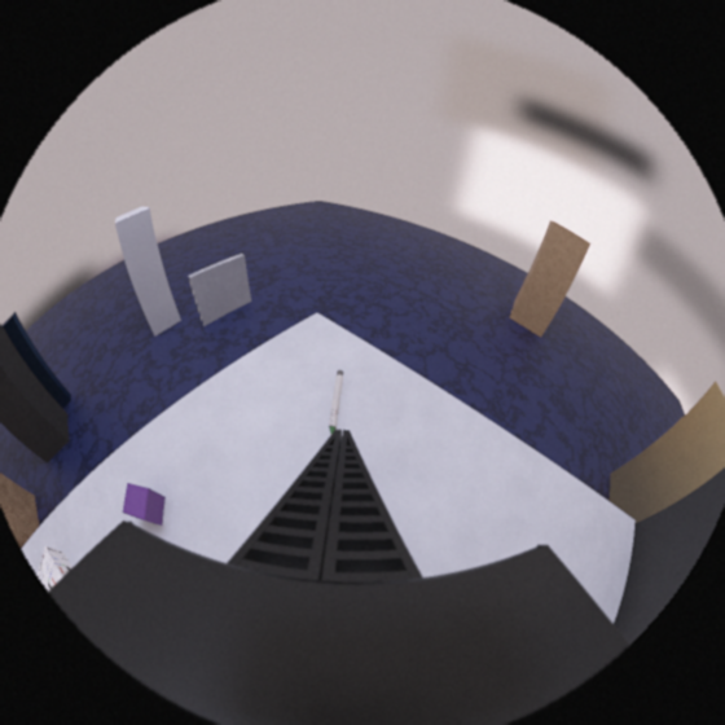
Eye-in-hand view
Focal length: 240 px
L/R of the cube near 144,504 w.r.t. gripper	Left.
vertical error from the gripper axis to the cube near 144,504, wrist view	Down by 0.069 m.
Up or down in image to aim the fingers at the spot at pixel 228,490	Down.
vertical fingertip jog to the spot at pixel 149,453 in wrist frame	Down by 0.053 m.
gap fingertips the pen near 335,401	0.106 m.
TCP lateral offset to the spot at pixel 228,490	Left by 0.118 m.
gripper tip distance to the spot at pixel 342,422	0.097 m.
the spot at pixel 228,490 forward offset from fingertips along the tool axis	0.016 m.
